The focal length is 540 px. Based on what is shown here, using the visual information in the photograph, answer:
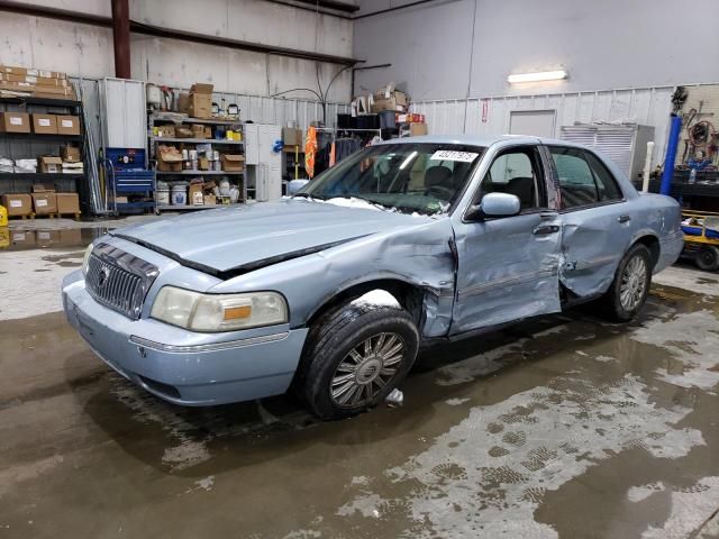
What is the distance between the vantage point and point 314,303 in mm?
2361

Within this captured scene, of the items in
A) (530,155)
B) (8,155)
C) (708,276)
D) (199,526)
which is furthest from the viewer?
(8,155)

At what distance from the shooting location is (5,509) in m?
1.98

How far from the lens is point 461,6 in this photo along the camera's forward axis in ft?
40.4

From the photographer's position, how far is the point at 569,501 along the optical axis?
2139mm

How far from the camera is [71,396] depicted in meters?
2.87

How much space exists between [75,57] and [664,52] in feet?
35.7

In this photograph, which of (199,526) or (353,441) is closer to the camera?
(199,526)

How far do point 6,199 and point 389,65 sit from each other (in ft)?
30.5

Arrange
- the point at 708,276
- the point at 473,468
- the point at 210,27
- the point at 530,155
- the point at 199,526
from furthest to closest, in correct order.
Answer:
the point at 210,27
the point at 708,276
the point at 530,155
the point at 473,468
the point at 199,526

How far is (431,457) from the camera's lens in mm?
2414

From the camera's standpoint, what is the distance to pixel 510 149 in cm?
334

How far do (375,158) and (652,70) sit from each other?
8.01 meters

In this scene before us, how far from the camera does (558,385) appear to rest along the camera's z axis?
322 centimetres

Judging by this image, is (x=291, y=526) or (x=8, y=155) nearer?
(x=291, y=526)

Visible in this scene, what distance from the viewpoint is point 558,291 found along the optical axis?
3543 mm

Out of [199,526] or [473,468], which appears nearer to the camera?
[199,526]

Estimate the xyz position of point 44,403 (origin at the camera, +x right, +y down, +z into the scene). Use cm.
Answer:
(-162, 69, 278)

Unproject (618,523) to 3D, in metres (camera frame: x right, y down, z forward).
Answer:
(0.97, 0.96, 2.03)

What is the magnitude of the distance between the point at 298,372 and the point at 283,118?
1205cm

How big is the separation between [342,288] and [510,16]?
36.0 ft

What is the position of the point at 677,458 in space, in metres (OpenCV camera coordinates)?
(1.46, 0.87, 2.47)

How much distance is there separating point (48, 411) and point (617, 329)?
3921 millimetres
